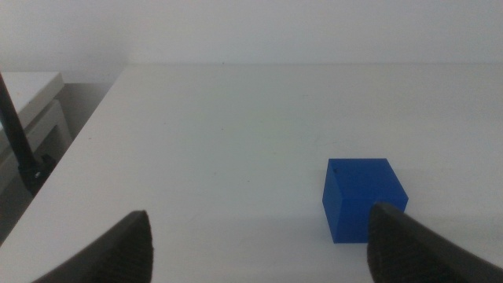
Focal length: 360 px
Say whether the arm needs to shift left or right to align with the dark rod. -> left
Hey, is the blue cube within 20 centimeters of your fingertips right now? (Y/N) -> Y
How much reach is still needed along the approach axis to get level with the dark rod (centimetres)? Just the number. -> 30.1
